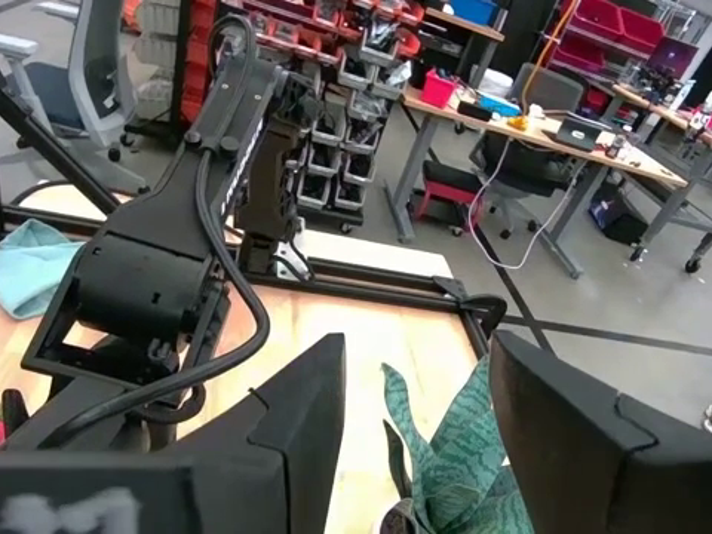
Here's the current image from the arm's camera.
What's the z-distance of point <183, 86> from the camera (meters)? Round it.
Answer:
about 2.6 m
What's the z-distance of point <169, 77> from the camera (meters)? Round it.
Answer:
about 2.6 m
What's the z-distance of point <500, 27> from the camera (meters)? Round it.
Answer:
about 4.8 m
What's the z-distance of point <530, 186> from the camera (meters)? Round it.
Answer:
about 3.1 m
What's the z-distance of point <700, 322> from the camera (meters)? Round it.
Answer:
about 3.1 m
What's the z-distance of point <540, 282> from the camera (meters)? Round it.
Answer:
about 2.9 m
